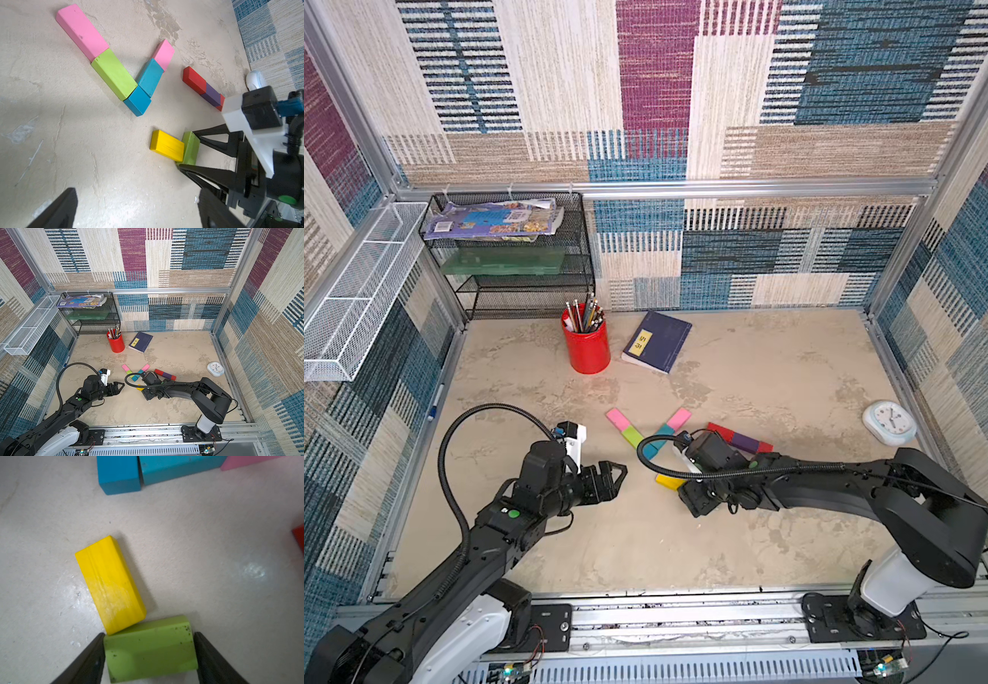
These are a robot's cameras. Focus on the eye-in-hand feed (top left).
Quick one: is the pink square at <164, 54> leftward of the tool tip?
no
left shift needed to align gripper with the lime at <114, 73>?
yes
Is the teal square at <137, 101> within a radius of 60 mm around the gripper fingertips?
no
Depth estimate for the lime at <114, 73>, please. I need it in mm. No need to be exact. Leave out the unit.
188
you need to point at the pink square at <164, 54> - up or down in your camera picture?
up
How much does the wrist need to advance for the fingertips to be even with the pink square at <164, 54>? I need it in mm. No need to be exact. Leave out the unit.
214
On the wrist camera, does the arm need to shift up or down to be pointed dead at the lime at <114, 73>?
up
